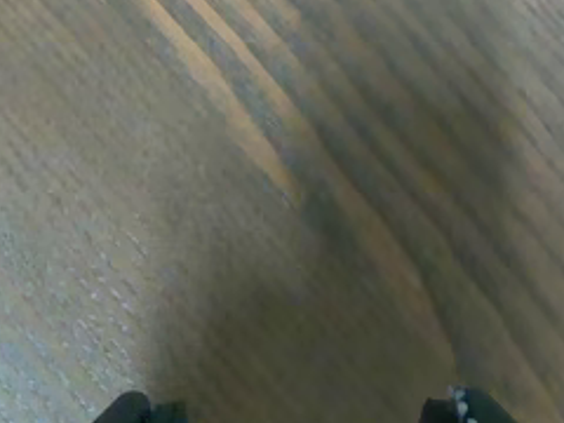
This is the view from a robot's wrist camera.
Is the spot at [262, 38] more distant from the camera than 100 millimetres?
yes

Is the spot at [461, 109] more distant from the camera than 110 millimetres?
yes

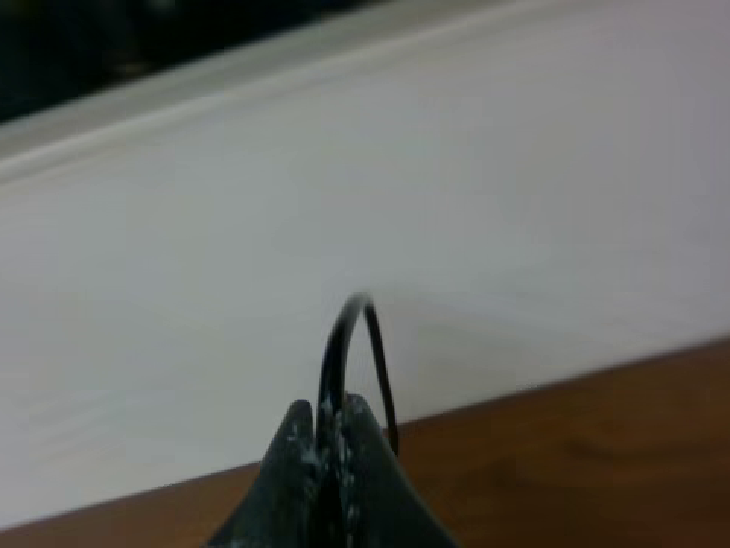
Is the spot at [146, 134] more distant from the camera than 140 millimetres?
yes

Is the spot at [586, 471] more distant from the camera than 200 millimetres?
yes

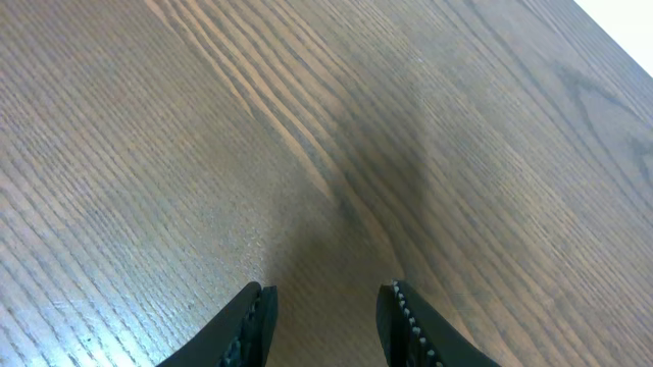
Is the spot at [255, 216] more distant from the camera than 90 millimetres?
yes

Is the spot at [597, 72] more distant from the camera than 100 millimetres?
yes

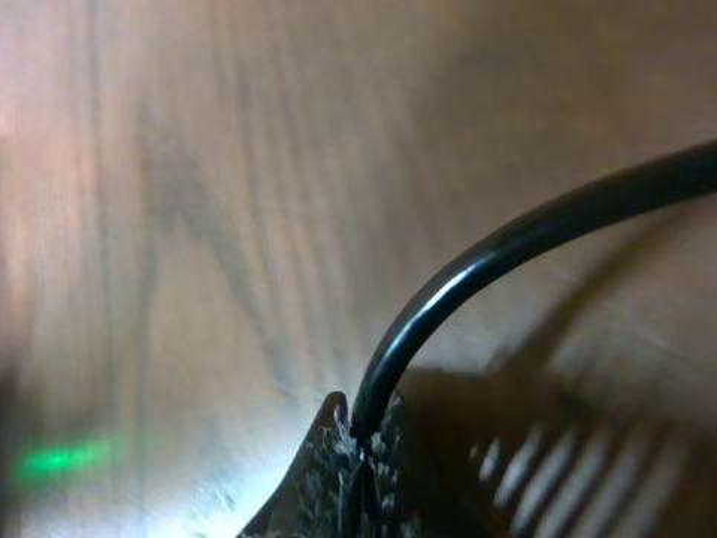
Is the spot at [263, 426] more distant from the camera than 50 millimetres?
yes

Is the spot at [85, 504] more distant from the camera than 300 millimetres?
no

